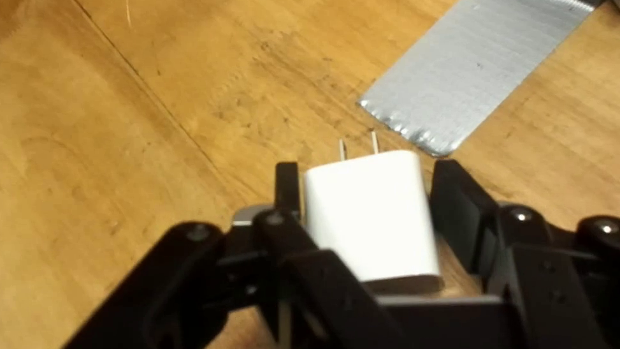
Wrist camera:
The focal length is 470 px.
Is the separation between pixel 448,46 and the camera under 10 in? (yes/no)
yes
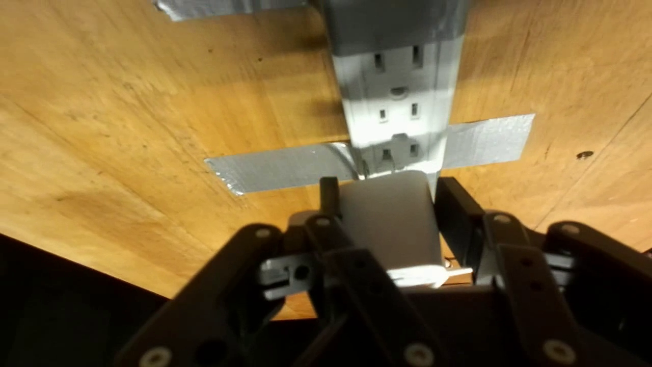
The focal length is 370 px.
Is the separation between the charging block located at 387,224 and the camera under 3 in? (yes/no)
no
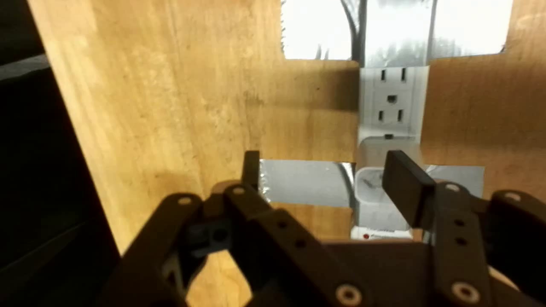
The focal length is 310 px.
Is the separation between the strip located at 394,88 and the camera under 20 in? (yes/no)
yes
